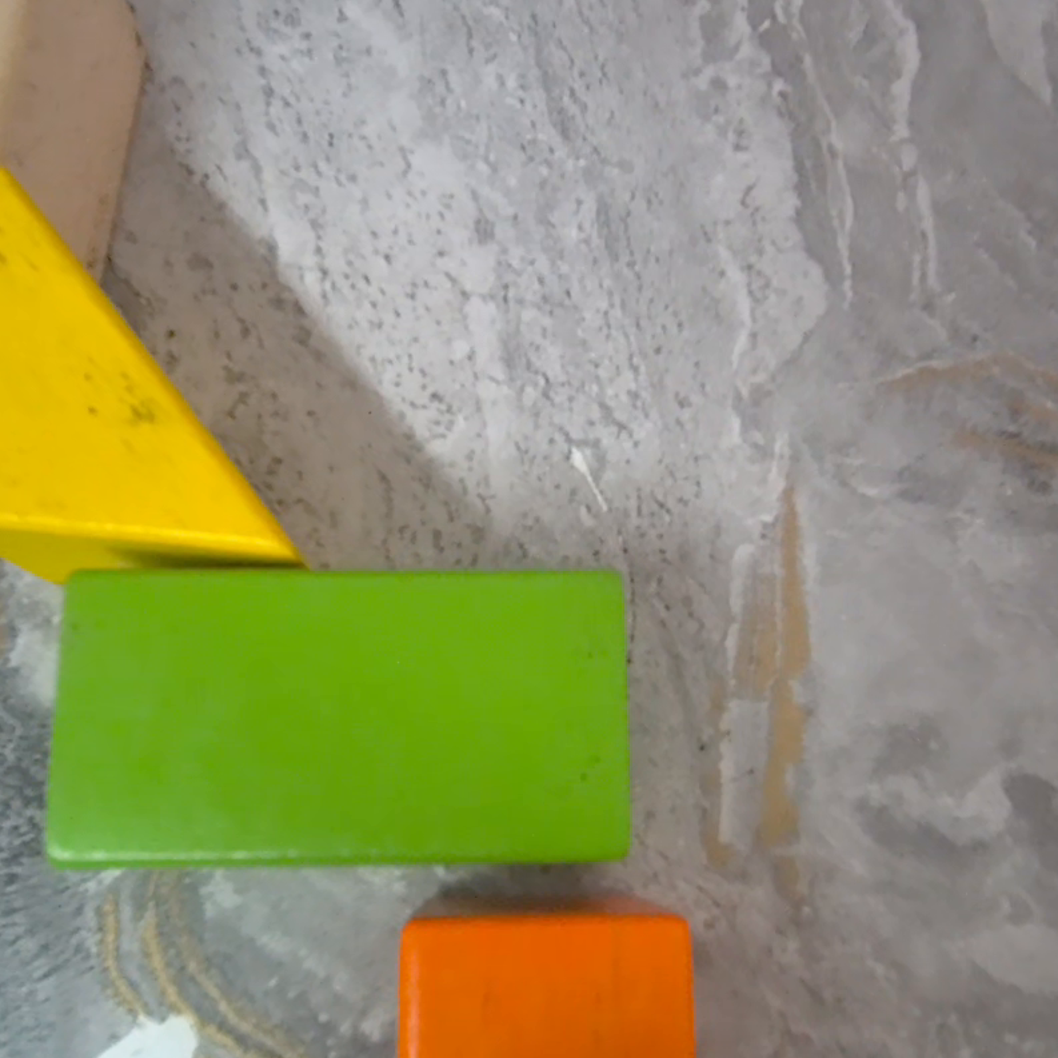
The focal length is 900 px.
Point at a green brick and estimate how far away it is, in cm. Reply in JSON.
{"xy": [292, 714], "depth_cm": 9.5}
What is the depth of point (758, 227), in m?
0.139
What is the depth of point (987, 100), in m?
0.145
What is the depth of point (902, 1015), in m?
0.119
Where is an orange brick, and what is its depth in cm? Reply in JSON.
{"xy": [550, 1025], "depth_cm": 8.4}
